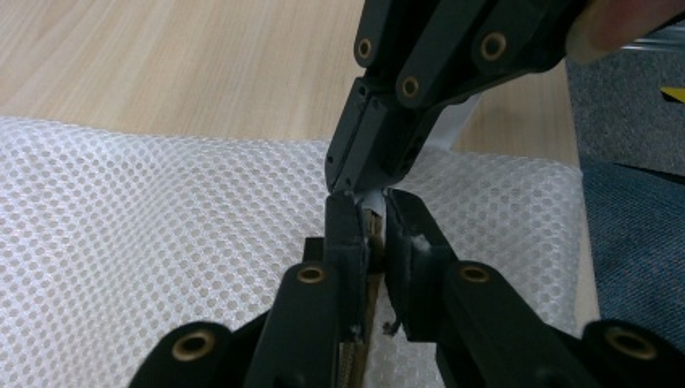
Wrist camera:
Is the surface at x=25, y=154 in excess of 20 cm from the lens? No
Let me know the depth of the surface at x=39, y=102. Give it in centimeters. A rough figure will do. 16 cm
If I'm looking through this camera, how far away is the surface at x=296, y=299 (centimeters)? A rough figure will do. 6 cm
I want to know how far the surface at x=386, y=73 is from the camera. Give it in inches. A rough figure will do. 4 in
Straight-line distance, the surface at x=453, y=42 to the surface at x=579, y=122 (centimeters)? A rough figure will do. 98 cm
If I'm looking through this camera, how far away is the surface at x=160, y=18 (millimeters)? 184 mm
